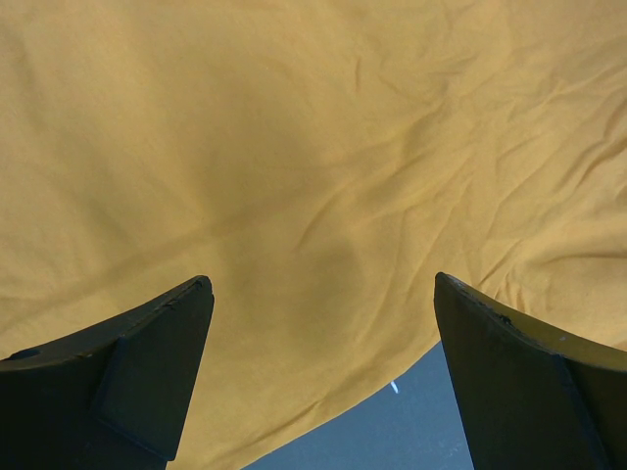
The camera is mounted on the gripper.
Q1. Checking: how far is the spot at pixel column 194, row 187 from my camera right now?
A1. ~18 cm

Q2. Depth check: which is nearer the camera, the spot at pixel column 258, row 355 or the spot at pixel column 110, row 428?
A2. the spot at pixel column 110, row 428

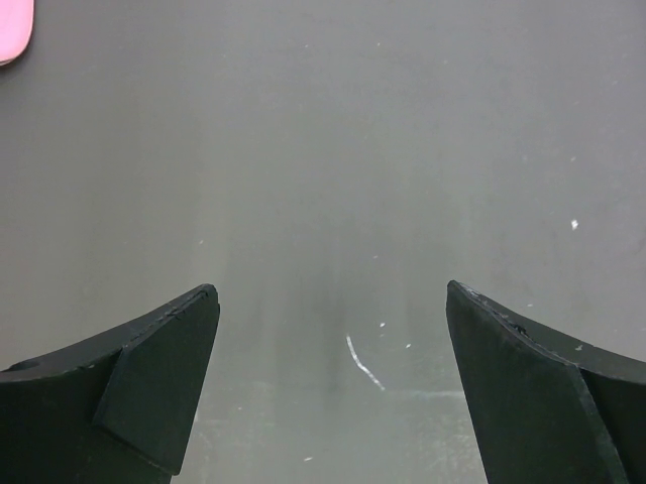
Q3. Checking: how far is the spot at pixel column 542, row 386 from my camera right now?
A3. ~8 cm

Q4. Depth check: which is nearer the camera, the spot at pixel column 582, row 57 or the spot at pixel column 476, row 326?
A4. the spot at pixel column 476, row 326

